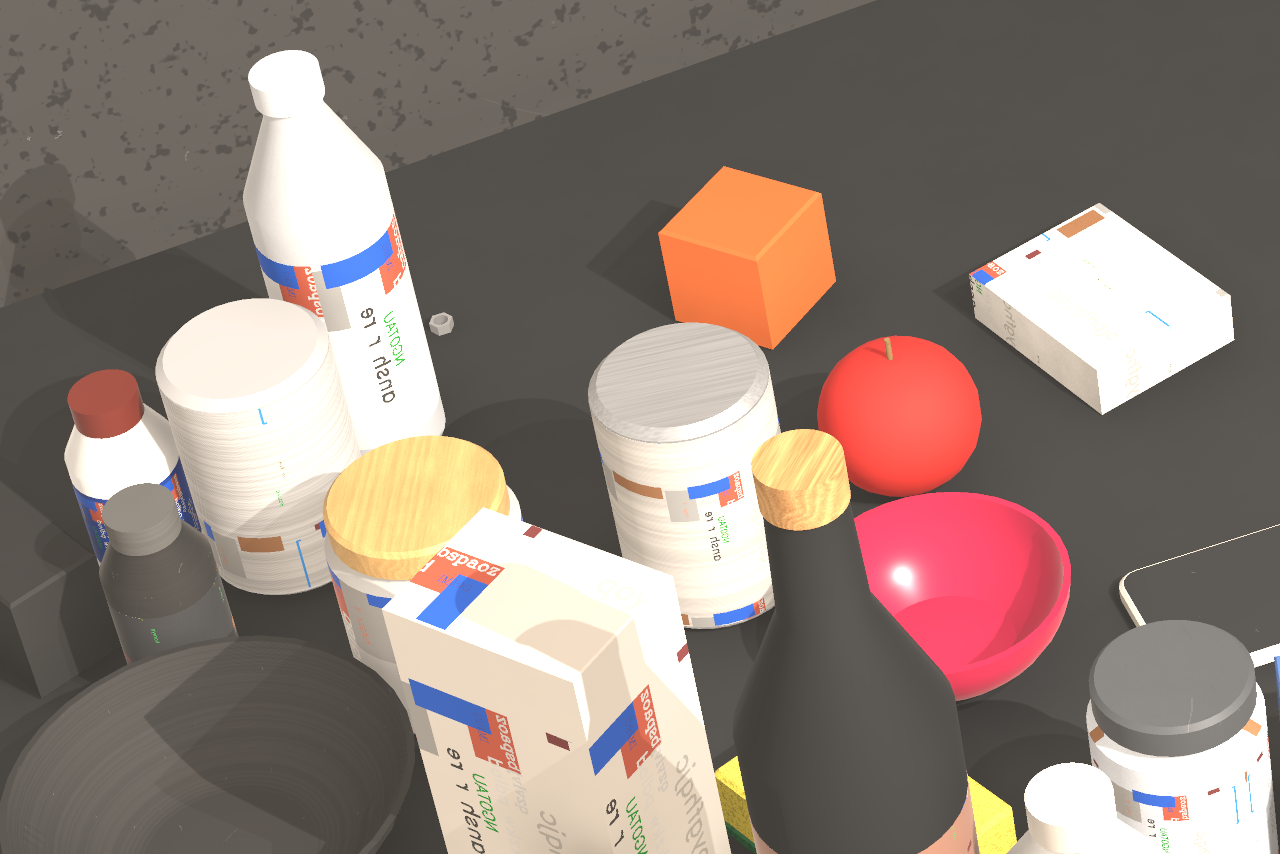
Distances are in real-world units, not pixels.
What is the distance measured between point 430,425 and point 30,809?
280mm

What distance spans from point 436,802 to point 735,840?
5.00 inches

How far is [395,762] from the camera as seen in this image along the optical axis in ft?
5.470

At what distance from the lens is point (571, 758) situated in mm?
1519

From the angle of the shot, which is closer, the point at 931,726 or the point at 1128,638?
the point at 931,726

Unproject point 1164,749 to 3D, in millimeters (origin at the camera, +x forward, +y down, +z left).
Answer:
(1510, 116, -188)

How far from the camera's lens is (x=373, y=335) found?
1.810m

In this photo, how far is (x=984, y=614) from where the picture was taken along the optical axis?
5.636ft

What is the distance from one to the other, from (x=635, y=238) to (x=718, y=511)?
287mm

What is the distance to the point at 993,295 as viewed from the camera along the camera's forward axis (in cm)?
184.4

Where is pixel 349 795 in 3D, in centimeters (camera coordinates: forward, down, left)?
(168.8, 14.8, 11.6)

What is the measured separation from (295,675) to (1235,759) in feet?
1.331

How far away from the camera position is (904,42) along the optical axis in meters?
2.043

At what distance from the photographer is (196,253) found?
2004 millimetres

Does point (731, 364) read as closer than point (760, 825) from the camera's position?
No

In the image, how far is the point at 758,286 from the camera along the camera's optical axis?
185.4 centimetres

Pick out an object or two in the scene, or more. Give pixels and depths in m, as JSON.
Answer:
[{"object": "can", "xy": [689, 463], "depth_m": 1.681}]
